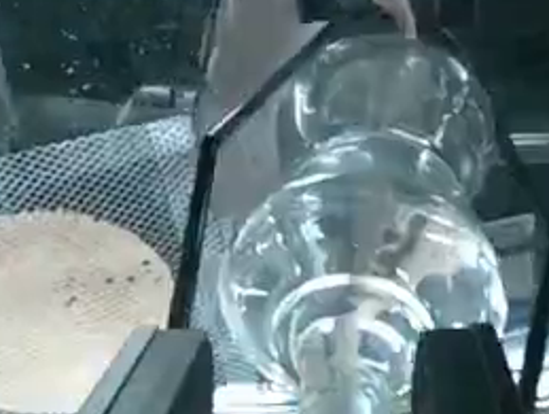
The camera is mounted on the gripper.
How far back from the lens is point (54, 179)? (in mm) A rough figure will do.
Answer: About 258 mm.
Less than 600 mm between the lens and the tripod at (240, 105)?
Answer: Yep
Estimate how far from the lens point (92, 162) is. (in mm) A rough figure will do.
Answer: Maybe 256 mm.
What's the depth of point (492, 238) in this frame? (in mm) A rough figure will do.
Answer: Approximately 256 mm.
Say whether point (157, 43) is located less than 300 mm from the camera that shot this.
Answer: Yep
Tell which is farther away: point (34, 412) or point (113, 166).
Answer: Point (34, 412), by depth.
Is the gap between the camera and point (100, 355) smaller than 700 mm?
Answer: Yep
